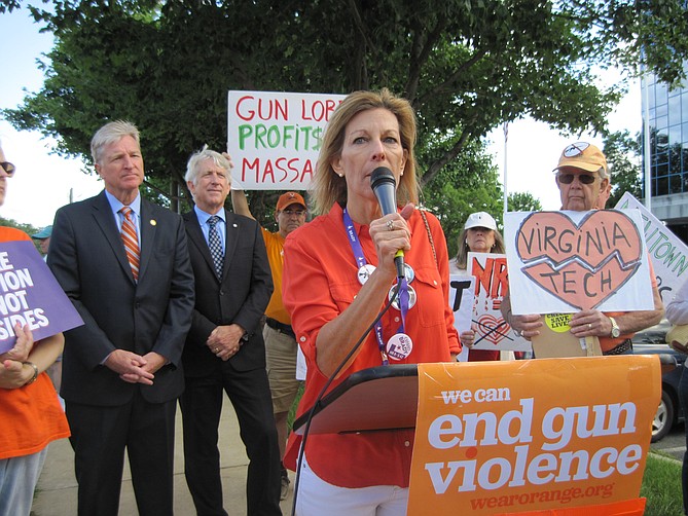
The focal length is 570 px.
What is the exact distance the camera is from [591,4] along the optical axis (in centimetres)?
845

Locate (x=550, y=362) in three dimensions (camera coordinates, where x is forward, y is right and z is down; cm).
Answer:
(142, 52, 26)

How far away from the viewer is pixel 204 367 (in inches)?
147

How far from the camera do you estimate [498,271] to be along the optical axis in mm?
4616

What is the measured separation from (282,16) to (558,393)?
7393 mm

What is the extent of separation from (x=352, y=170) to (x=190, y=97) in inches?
361

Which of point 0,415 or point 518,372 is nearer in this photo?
point 518,372

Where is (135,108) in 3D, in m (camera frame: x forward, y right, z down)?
(11.31, -4.17, -2.99)

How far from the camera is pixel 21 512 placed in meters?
2.52

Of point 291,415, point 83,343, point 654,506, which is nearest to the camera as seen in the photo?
point 83,343

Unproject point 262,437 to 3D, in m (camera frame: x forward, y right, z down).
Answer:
(3.76, -0.54, 1.19)

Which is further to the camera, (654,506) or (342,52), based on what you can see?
(342,52)

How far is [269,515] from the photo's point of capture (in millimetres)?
3725

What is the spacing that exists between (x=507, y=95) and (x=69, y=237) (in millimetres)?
8551

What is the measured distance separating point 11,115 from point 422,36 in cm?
1458

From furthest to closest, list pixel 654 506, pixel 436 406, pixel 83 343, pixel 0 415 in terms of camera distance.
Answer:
1. pixel 654 506
2. pixel 83 343
3. pixel 0 415
4. pixel 436 406

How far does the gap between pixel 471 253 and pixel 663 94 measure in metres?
40.1

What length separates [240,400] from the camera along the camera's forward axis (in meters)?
3.77

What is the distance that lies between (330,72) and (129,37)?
9.80 feet

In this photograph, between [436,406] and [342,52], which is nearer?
[436,406]

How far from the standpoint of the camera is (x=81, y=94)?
38.6 feet

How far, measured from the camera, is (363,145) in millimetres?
1916

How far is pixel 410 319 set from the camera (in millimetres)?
1816
